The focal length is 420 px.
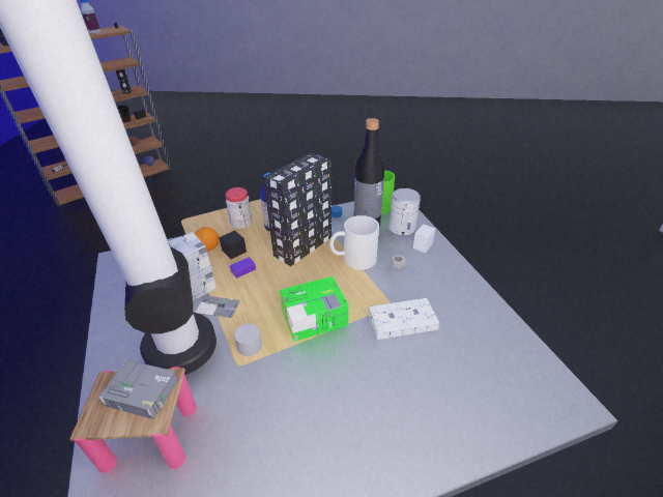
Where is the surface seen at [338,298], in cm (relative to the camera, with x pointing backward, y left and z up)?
(-86.5, -1.4, -10.4)

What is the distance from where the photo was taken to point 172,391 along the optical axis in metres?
0.657

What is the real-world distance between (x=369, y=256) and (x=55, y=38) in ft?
2.375

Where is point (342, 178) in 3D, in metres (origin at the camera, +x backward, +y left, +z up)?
(-2.762, -0.072, 0.461)

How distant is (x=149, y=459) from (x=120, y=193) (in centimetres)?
43.1

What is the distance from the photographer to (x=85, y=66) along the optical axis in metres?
0.491

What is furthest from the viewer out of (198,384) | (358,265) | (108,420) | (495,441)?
(358,265)

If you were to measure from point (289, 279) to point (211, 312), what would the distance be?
0.642ft

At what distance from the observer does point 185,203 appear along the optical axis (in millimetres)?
2544

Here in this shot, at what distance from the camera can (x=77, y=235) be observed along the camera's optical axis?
2300mm

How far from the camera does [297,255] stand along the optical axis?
104.7 centimetres

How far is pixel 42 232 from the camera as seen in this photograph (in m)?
2.326

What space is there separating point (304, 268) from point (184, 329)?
346mm

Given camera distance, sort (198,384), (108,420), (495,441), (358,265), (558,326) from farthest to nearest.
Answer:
(558,326), (358,265), (198,384), (495,441), (108,420)

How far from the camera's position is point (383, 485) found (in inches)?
25.42

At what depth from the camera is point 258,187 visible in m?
2.679

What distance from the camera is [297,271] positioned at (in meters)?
1.031

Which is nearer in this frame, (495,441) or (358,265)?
(495,441)

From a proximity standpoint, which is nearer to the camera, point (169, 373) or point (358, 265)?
point (169, 373)

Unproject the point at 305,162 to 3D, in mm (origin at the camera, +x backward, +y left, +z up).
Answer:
(-985, 62, 204)

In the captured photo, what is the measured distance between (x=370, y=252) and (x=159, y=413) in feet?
1.867

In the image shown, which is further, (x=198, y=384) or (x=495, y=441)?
(x=198, y=384)

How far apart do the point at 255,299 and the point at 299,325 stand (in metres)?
0.167
